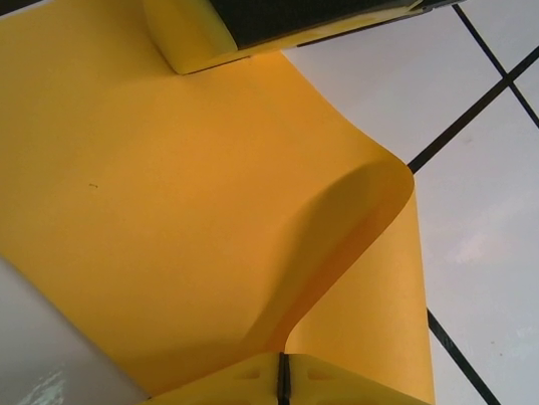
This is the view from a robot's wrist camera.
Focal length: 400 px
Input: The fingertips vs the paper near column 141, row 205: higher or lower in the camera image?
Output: lower
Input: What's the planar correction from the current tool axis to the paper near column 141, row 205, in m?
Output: left 0.04 m, up 0.03 m
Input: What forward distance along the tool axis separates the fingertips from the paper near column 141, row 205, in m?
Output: about 0.02 m
